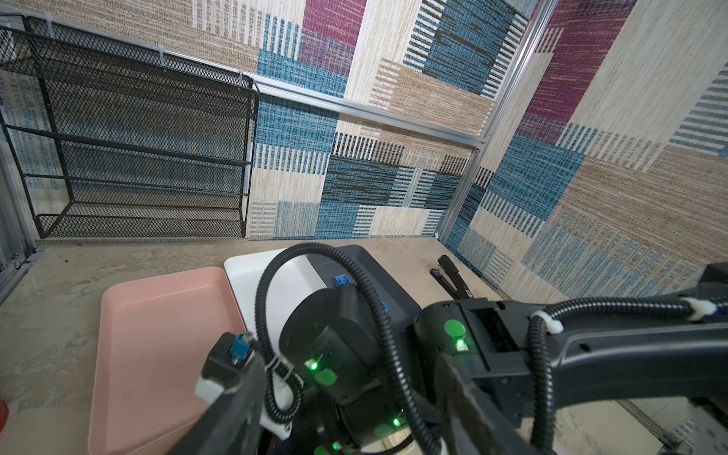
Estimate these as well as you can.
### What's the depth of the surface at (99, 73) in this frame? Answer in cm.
approximately 45 cm

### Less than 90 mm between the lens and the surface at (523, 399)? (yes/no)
no

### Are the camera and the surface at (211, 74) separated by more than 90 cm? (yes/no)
no

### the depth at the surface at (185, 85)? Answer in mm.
approximately 504 mm

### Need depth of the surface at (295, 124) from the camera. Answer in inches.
approximately 26 in

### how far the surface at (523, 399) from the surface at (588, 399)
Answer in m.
approximately 0.05 m

